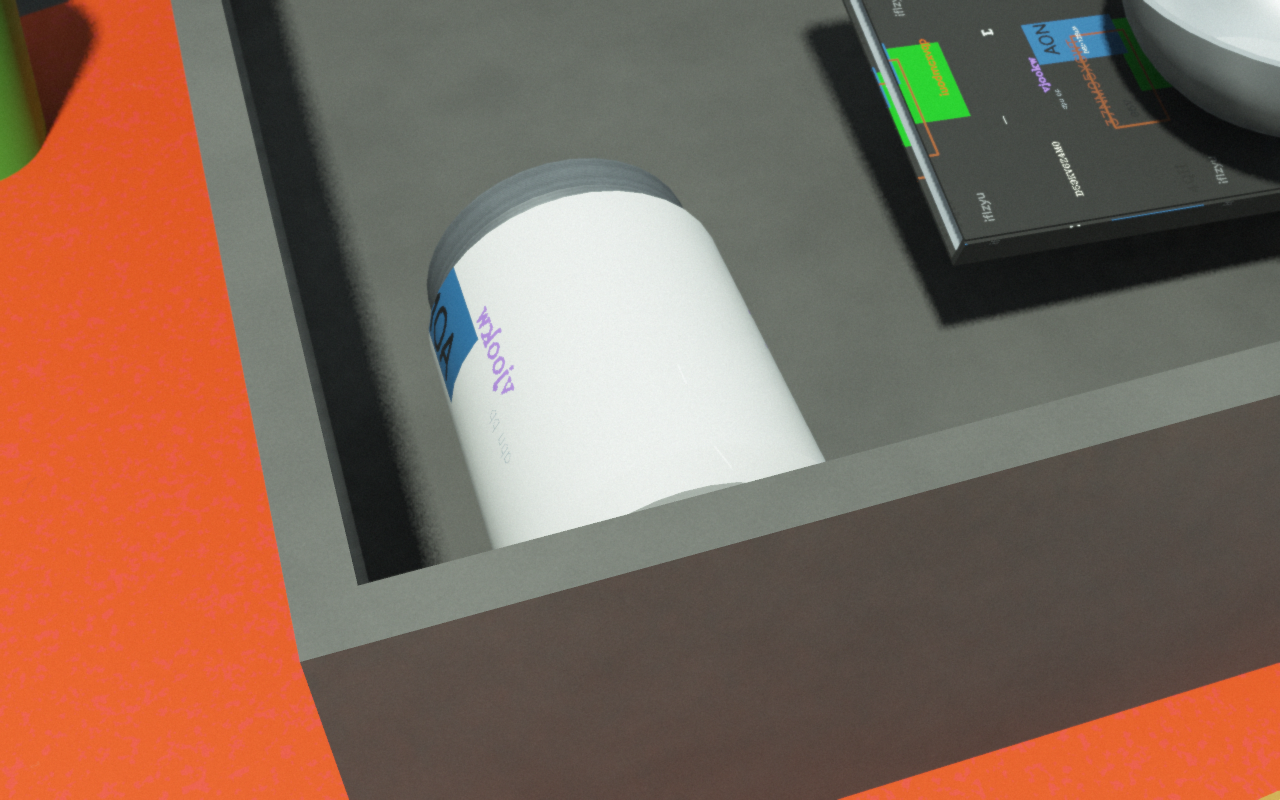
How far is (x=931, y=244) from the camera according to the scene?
19.43 inches

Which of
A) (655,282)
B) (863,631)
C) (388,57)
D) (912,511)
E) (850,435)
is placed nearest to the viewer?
(912,511)

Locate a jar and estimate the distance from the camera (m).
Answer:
(599, 353), 0.353 m

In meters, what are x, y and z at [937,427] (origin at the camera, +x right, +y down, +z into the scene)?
(0.086, 0.008, 0.443)

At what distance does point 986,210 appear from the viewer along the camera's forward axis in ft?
1.35

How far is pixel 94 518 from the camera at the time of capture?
1.414 feet

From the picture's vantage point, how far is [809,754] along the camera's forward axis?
1.140 feet

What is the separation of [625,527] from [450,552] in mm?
150

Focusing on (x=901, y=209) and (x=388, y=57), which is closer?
(x=901, y=209)

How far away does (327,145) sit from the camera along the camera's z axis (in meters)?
0.53

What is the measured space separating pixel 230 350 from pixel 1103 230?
0.859ft

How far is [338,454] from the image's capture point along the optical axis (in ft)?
1.45

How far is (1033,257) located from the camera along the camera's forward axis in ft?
1.60

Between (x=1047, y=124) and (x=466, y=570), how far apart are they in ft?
0.78

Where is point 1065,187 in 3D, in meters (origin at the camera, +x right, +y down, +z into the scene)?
(0.117, -0.058, 0.418)

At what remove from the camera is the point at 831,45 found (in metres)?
0.56

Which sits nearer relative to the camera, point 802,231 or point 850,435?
point 850,435

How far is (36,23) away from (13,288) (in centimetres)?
14.8
